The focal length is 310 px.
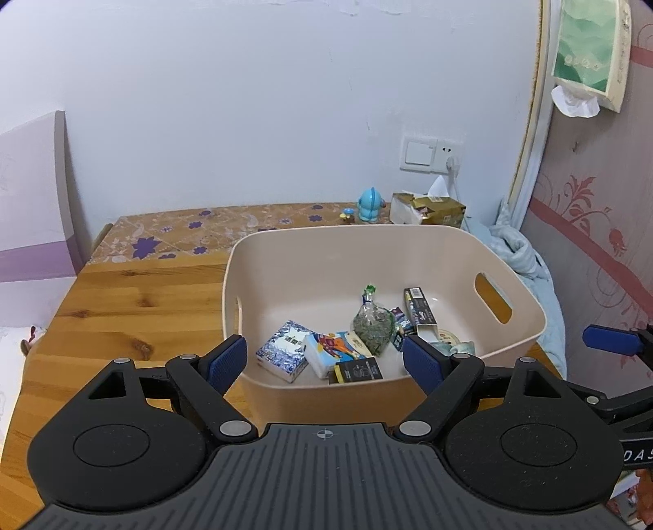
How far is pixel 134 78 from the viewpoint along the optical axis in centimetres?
44.4

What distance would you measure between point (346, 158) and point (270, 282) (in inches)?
15.93

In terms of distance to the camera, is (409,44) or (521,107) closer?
(409,44)

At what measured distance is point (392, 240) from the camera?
37.5 cm

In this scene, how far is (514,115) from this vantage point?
2.110ft

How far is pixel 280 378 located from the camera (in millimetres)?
310

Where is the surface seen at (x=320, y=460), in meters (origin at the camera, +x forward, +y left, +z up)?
(0.051, 0.001, -0.038)

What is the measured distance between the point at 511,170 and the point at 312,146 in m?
0.591

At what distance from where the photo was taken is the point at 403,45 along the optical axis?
0.515m

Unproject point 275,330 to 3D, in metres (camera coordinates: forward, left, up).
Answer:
(0.368, 0.062, -0.079)

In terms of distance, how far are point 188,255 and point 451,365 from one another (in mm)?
489

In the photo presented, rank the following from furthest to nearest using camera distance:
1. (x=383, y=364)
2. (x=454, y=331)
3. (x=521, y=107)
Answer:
(x=521, y=107), (x=454, y=331), (x=383, y=364)

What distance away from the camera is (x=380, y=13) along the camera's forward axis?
0.464 metres

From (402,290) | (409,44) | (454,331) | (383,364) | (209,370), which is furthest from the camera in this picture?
(409,44)

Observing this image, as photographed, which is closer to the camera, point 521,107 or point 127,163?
point 127,163

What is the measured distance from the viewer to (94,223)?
600mm

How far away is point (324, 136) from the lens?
2.020 ft

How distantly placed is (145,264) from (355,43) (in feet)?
1.949

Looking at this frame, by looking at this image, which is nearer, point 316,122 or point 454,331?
point 454,331

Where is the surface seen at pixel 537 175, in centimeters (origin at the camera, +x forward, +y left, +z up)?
(69.7, -61.5, 26.5)

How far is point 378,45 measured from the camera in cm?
51.0

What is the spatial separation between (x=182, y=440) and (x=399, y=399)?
18.9 cm

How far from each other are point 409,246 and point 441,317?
0.114 m
